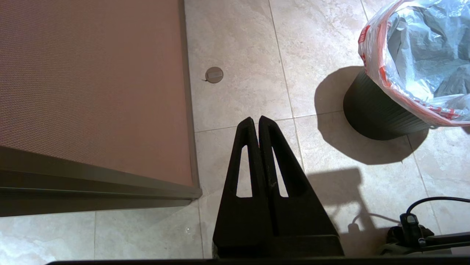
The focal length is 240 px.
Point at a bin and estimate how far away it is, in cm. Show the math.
Position in the image: (374, 114)
Edges: (347, 90), (401, 136)
Size in the image = √((401 − 347)² + (136 − 90)²) = 71 px
True size ≈ 18.1 cm
Distance from the camera = focal length × true size ÷ size in the image = 240 × 18.1 ÷ 71 = 61.2 cm
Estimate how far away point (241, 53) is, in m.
0.804
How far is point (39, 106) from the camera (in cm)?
17.6
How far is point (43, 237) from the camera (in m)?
0.660
